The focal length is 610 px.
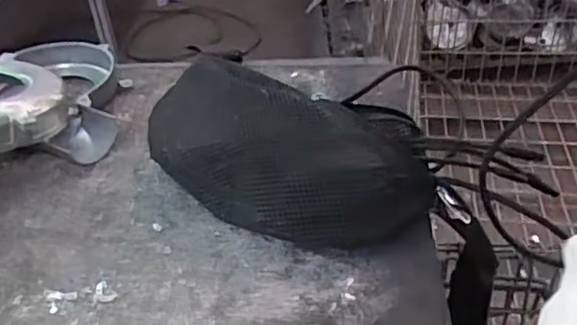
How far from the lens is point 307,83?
66.0 cm

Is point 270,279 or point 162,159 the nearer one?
point 270,279

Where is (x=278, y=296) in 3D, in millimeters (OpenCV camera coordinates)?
(-7, 95, 432)

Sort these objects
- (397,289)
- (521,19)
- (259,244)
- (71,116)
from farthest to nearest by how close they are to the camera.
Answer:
(521,19) > (71,116) > (259,244) > (397,289)

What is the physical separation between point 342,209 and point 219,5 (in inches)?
86.93

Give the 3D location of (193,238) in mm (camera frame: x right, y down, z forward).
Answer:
(-76, 61, 483)

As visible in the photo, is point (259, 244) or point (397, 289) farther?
point (259, 244)

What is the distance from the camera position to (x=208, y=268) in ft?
1.50

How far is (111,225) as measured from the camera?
50.0cm

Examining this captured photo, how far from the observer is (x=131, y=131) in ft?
1.96

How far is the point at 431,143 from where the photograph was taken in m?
0.50

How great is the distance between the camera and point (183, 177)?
0.50 metres

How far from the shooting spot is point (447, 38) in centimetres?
169.9

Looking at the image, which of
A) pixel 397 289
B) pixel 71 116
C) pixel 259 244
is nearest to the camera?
pixel 397 289

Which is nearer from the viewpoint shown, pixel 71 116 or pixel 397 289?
pixel 397 289

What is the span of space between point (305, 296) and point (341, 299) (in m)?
0.03

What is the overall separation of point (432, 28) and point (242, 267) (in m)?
1.38

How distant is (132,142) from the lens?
1.912 feet

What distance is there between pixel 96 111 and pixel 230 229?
19.9 centimetres

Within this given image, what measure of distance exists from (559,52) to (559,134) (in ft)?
0.86

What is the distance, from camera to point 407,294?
0.43 metres

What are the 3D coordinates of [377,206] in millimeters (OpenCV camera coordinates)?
(68, 33, 459)

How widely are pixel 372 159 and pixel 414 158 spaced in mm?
46
